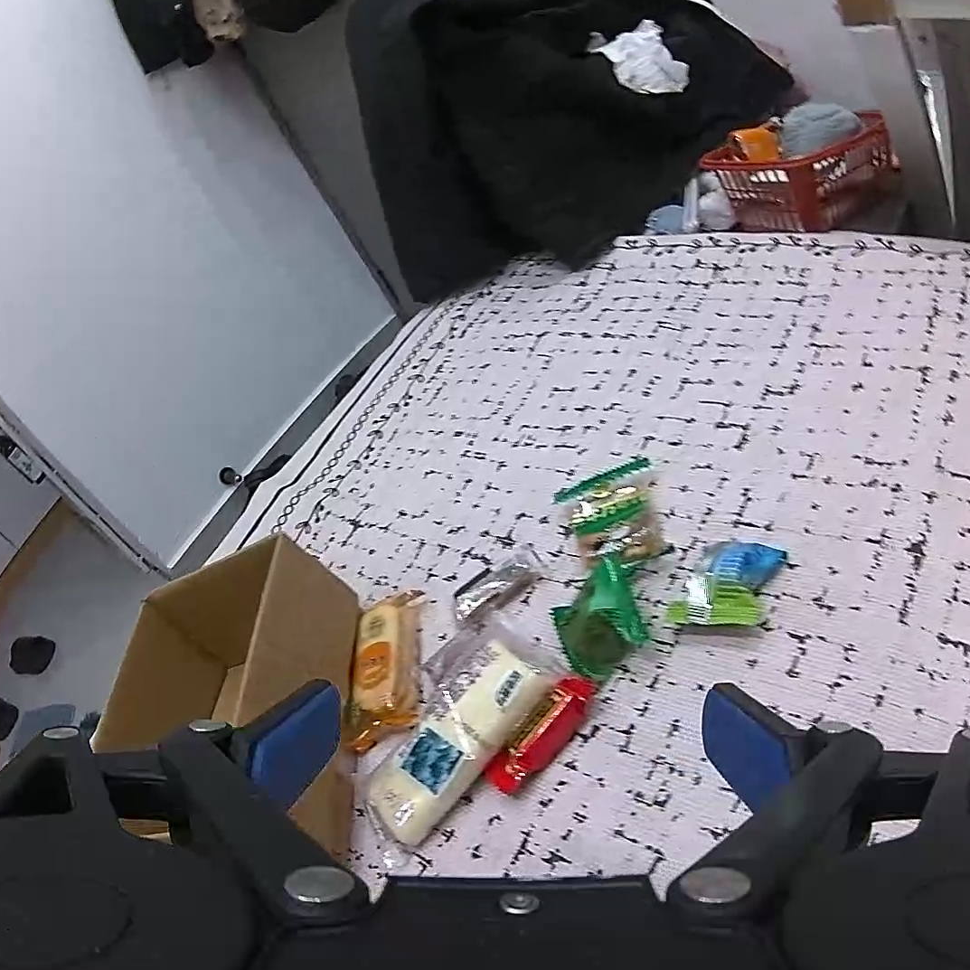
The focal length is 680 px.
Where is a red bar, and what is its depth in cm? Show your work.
Location: (541, 732)
Edge pixels: (499, 790), (588, 681)
Span in the image = √((588 − 499)² + (790 − 681)²) = 141 px
Physical span ≈ 6.9 cm
Distance = focal length × physical span ÷ span in the image = 680 × 6.9 ÷ 141 = 33.3 cm
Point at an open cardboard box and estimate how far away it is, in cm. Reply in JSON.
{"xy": [283, 601], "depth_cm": 36.7}
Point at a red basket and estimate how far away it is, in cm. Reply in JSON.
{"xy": [803, 167], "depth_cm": 47.3}
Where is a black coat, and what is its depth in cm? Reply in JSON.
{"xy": [545, 95], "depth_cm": 56.2}
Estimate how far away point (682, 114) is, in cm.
60.1
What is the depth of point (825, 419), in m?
0.37
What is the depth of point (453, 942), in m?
0.05
